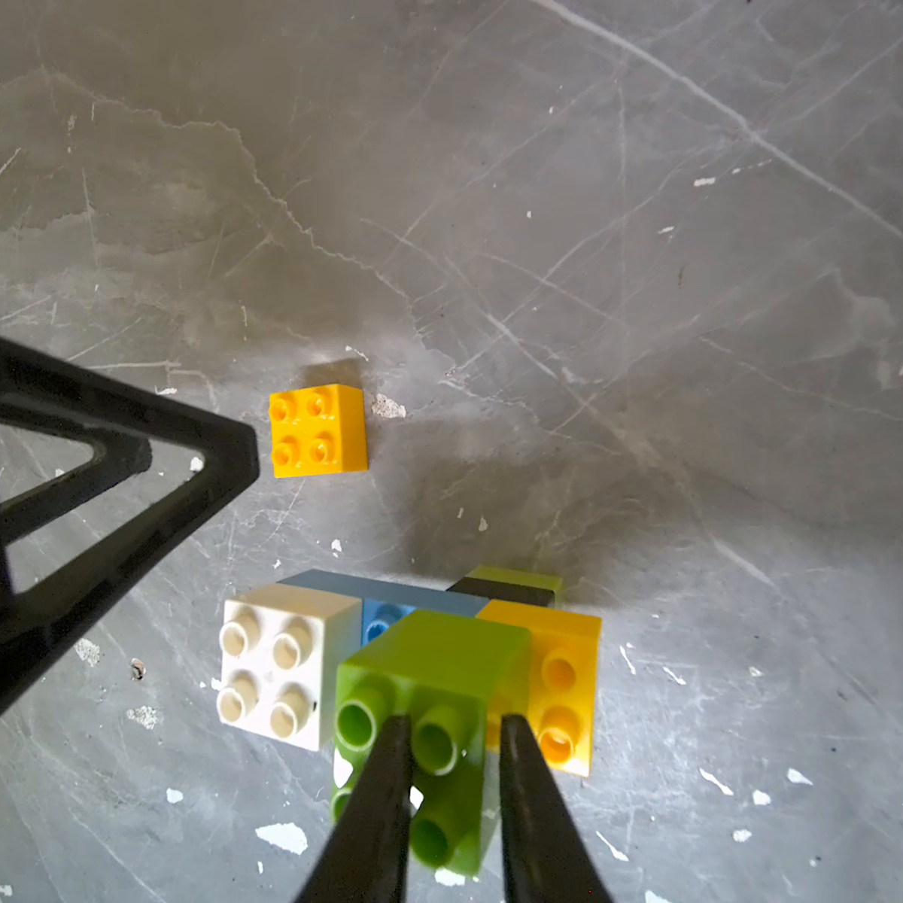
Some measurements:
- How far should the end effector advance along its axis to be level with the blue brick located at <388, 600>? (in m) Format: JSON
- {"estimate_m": 0.039}
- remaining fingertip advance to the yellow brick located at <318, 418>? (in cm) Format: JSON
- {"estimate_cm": 10.2}
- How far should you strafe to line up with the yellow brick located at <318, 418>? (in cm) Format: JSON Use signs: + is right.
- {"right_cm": -4.8}
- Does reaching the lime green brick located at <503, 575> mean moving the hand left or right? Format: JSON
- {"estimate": "right"}
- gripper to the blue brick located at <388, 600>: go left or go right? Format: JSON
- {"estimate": "left"}
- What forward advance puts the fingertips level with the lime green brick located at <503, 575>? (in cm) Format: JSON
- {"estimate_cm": 7.1}
